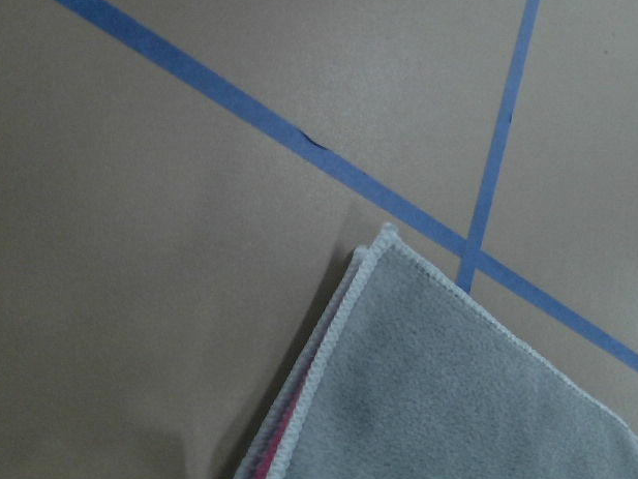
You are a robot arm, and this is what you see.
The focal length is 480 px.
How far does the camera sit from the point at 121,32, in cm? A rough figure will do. 16
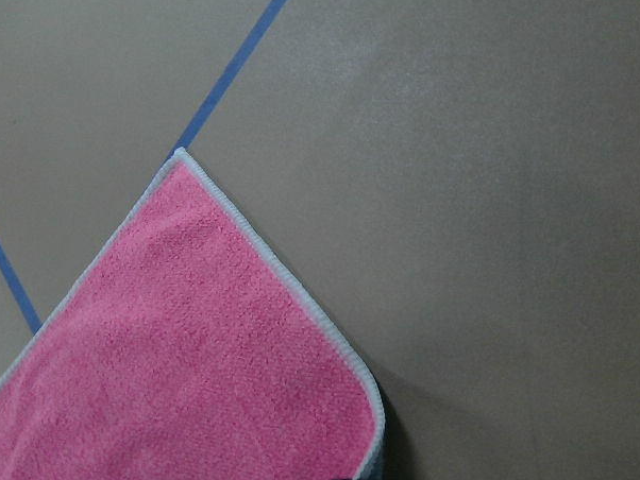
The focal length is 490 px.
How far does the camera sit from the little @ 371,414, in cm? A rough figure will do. 19
